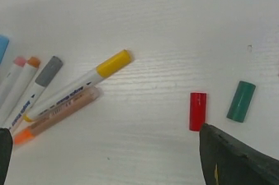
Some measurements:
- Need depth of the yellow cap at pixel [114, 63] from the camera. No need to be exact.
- 28 cm, roughly.
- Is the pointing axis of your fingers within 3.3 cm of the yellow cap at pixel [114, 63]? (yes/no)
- no
